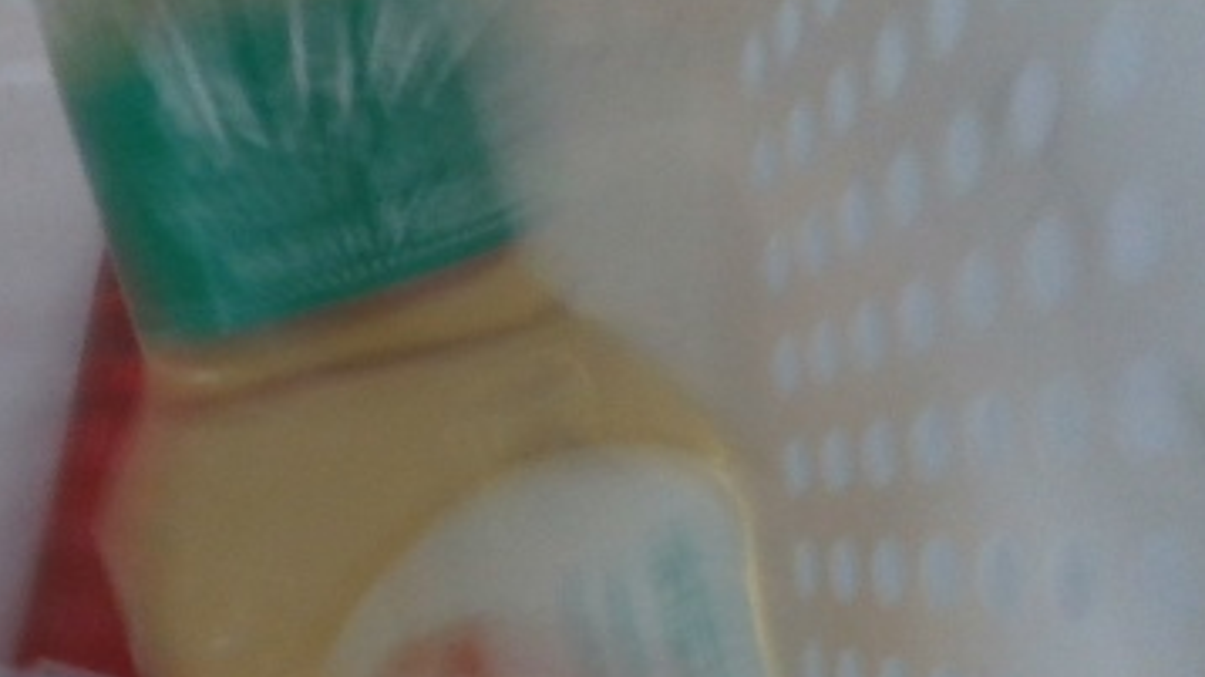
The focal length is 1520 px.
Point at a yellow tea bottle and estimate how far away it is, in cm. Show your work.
Location: (432, 527)
Opposite edges: (118, 580), (733, 462)
Span in the image = √((733 − 118)² + (580 − 462)²) = 626 px
True span ≈ 9.5 cm
Depth = focal length × true span / span in the image = 1520 × 9.5 / 626 = 23.1 cm
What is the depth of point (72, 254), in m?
0.247
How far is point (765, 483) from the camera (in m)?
0.244
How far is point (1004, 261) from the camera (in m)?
0.191
